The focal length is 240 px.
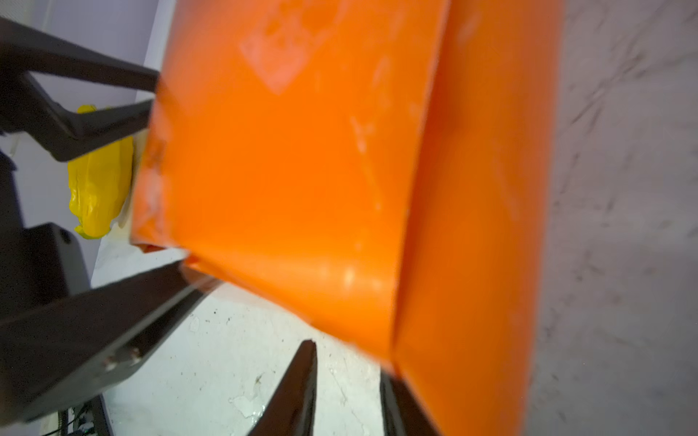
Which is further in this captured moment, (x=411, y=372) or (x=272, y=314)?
(x=272, y=314)

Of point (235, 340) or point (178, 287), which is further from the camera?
point (235, 340)

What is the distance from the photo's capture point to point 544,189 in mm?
86

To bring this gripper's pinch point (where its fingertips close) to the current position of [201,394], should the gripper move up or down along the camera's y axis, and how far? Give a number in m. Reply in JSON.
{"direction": "down", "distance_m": 0.083}

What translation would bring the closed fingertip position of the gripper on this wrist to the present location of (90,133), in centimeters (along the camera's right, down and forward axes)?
(-13.6, -9.0, 3.8)

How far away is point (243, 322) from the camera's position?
0.174 meters

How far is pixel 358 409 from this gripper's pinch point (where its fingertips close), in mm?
43

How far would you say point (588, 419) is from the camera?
73 millimetres

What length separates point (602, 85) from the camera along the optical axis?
3.22 inches

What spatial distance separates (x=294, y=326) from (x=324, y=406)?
40 mm

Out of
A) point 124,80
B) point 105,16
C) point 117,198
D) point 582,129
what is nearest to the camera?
point 582,129

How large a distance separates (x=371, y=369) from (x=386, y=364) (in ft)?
0.139

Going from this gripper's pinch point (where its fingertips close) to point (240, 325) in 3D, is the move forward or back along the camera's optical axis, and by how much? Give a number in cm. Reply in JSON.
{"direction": "forward", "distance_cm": 8.1}

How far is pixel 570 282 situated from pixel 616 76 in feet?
0.213

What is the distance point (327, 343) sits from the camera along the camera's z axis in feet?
0.427

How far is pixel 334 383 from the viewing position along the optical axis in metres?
0.124

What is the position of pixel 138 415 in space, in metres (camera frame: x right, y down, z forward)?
(-0.210, 0.196, 0.250)

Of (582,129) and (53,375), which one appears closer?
(53,375)

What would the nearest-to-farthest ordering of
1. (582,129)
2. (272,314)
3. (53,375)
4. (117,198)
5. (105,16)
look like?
(53,375), (582,129), (272,314), (117,198), (105,16)

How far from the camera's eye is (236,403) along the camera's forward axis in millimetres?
166

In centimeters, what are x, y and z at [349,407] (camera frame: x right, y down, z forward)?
(0.2, 8.9, 11.8)

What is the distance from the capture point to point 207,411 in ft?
0.602

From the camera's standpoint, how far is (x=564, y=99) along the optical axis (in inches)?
3.42

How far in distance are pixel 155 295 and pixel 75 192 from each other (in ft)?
1.330

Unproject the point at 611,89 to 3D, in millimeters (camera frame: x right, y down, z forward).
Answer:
(88, -37, 80)

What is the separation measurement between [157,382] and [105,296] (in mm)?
237

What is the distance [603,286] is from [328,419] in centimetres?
12.5
